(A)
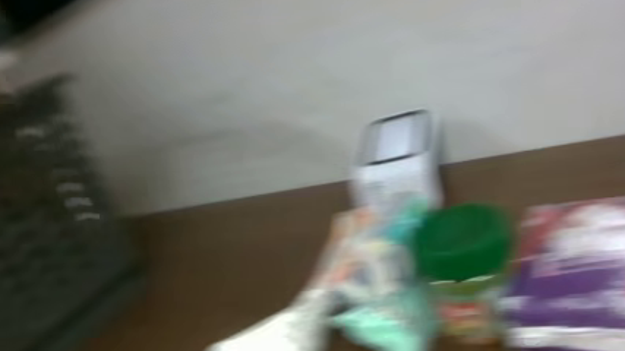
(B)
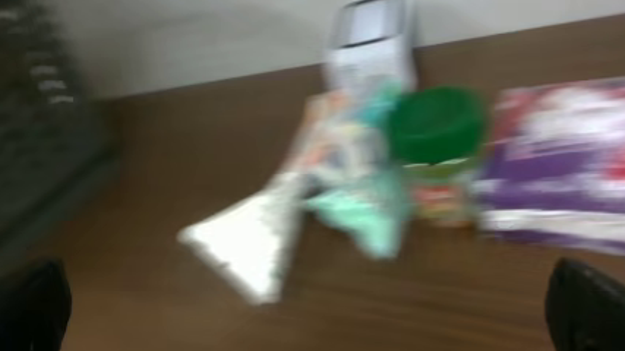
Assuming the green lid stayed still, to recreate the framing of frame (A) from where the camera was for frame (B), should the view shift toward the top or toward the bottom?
toward the top
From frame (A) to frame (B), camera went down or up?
down
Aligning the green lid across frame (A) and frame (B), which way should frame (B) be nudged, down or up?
down
